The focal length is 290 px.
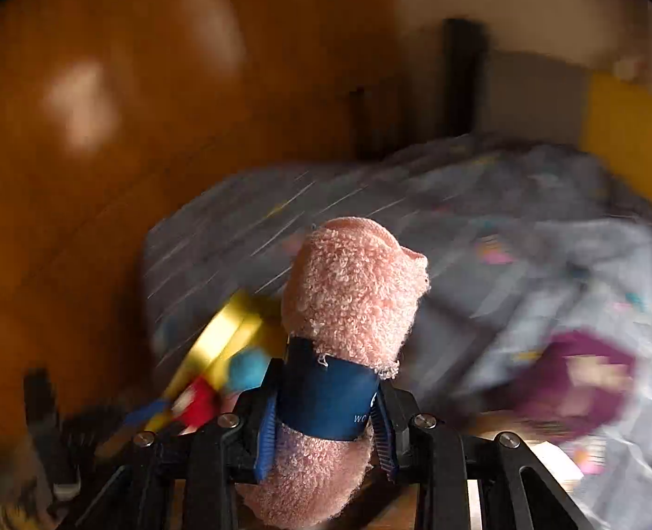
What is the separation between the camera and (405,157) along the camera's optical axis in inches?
29.91

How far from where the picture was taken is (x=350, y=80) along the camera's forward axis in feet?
3.28

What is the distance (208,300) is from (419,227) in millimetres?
407

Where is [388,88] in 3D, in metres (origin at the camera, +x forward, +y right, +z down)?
(1.118, 0.285, -0.817)

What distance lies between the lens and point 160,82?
0.61 meters

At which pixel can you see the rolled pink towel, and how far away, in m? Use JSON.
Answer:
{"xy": [350, 292], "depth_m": 0.098}

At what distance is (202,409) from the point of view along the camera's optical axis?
0.31m

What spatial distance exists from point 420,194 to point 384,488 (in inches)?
21.14

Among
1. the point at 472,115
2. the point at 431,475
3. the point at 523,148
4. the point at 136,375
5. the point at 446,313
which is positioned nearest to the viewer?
the point at 431,475

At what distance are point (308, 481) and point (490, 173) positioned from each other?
66.8cm

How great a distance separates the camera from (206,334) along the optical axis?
380 mm

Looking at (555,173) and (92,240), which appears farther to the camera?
(92,240)

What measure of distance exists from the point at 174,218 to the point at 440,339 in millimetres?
821

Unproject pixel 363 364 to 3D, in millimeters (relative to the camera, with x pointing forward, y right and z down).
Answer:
(92, 13, 34)

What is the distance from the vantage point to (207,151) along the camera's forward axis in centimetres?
82.4

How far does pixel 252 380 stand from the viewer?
11.82 inches

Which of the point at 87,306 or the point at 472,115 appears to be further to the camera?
the point at 472,115

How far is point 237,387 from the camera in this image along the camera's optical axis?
0.31m
